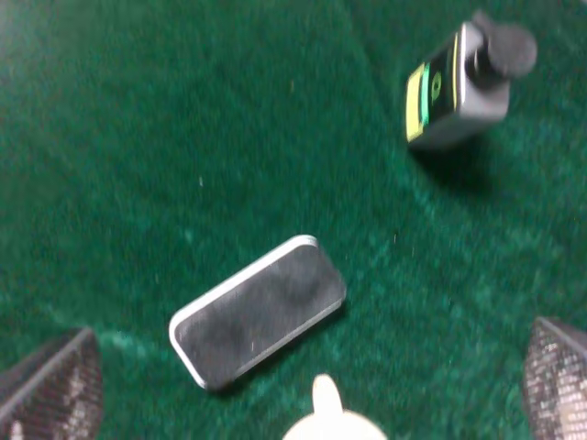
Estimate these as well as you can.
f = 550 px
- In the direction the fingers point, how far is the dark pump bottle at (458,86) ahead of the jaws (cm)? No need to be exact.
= 28
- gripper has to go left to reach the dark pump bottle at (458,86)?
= No.
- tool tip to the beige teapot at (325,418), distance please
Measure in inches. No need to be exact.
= 11
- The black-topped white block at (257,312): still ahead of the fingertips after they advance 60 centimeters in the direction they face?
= No.
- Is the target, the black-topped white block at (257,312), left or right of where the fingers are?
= left
